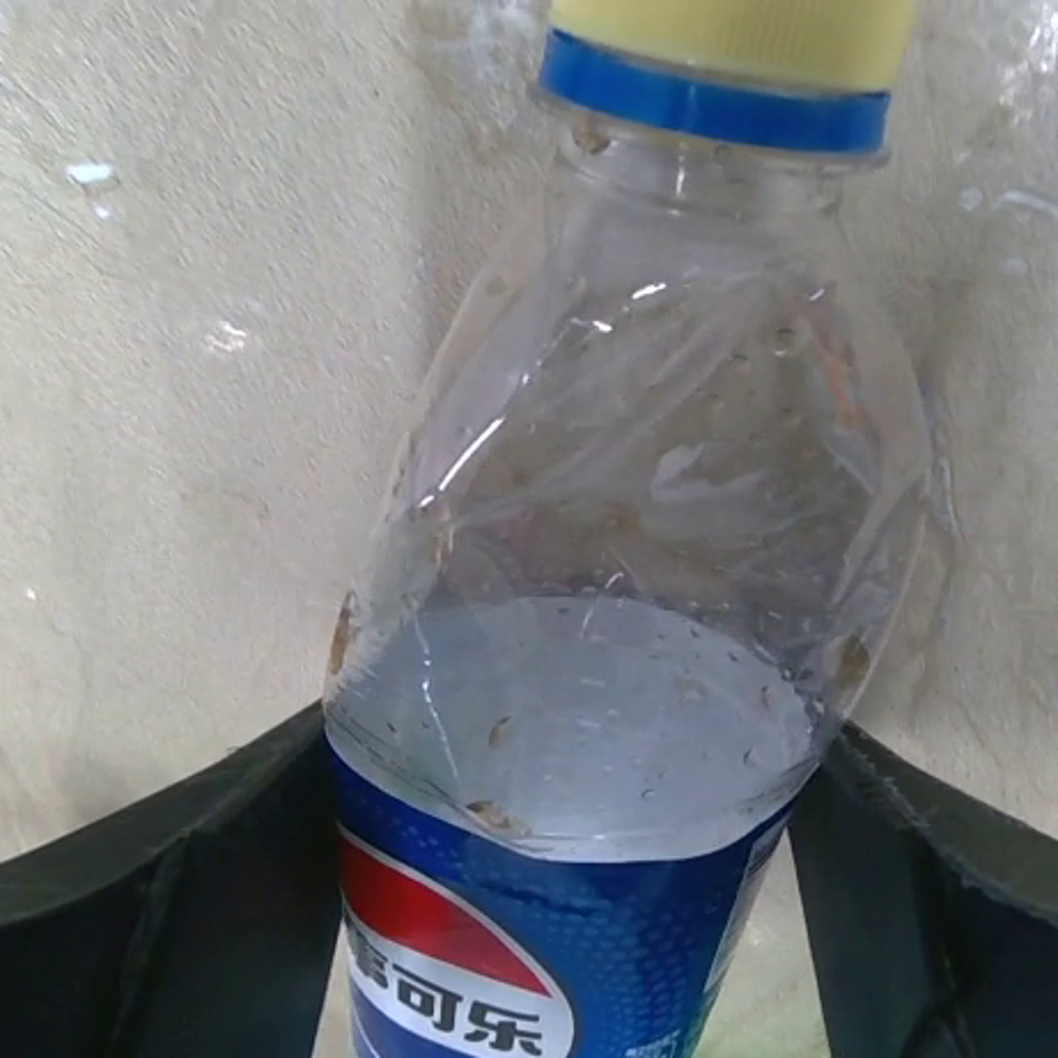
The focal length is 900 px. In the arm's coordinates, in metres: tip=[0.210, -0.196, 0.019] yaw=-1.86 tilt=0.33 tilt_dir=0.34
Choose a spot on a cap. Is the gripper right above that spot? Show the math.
Cap: at (779, 74)
Where the gripper would land: (573, 705)
Gap right in the picture ~ 0.024 m
Gap up in the picture ~ 0.094 m
Picture right, in the arm's axes = (cos(yaw), sin(yaw)) = (cos(-1.86), sin(-1.86)) = (-0.285, -0.958)
Picture up, in the arm's axes = (-sin(yaw), cos(yaw)) = (0.958, -0.285)
Move = gap right * picture right + gap up * picture up = 0.024 * (-0.285, -0.958) + 0.094 * (0.958, -0.285) = (0.083, -0.050) m
Goal = tip + move = (0.210, -0.196) + (0.083, -0.050) = (0.293, -0.246) m
Length of the move = sqrt(0.083**2 + (-0.050)**2) = 0.097 m
Lined up (within 0.02 m)? 0.097 >= 0.02, so no
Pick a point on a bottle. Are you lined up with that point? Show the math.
Bottle: at (620, 607)
Where the gripper would land: (573, 705)
Gap right in the picture ~ 0.014 m
Gap up in the picture ~ 0.046 m
Picture right, in the arm's axes = (cos(yaw), sin(yaw)) = (cos(-1.86), sin(-1.86)) = (-0.285, -0.958)
Picture up, in the arm's axes = (-sin(yaw), cos(yaw)) = (0.958, -0.285)
Move = gap right * picture right + gap up * picture up = 0.014 * (-0.285, -0.958) + 0.046 * (0.958, -0.285) = (0.040, -0.027) m
Goal = tip + move = (0.210, -0.196) + (0.040, -0.027) = (0.250, -0.223) m
Length of the move = sqrt(0.040**2 + (-0.027)**2) = 0.048 m
Lined up (within 0.02 m)? 0.048 >= 0.02, so no
